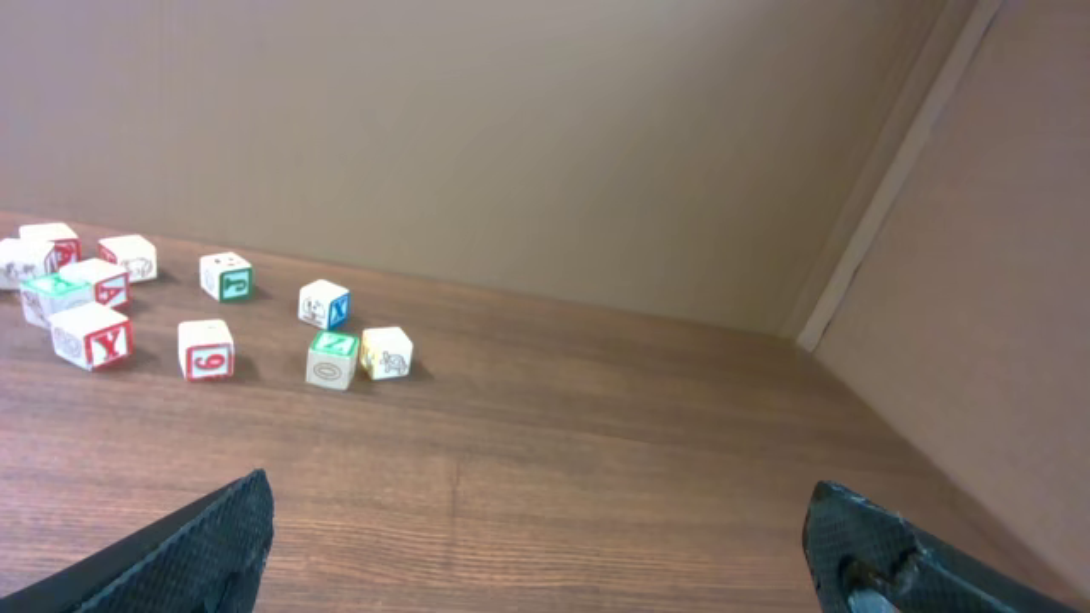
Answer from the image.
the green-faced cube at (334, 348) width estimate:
0.034 m.
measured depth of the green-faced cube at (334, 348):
0.403 m.
